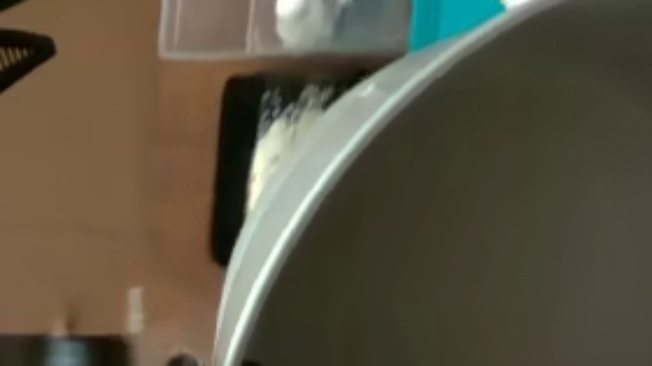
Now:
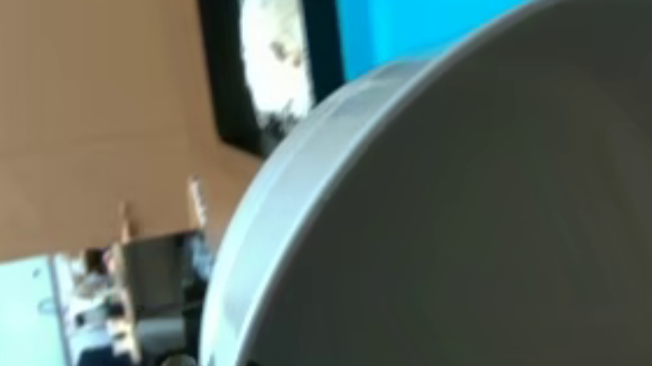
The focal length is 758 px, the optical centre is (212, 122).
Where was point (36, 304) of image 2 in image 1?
out of view
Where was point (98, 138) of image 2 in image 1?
[56, 226]
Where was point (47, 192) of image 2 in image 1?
out of view
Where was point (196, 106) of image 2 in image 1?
[163, 216]
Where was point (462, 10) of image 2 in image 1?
hidden
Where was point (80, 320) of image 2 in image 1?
out of view
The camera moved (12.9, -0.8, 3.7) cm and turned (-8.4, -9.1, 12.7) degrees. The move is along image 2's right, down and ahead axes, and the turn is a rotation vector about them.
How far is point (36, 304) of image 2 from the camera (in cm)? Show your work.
In image 1: out of view, so can't triangulate
Depth by eye ≈ 359.3 cm
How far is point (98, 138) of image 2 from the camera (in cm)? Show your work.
In image 1: (56, 226)
Lens distortion: small
With the camera's turn undone = (56, 226) rotated by (8.4, 9.1, -12.7) degrees = (192, 132)
Parallax in x = 192 - 98 = 94 px
Pixels from centre = 192 - 212 = -20 px
Depth = (focal length · move right - pixels from centre · move ahead) / parallax = (758 · 12.9 - (-20) · 3.7) / 94 = (9778.2 - (-74)) / 94 = 9852.2 / 94 = 104.8 cm
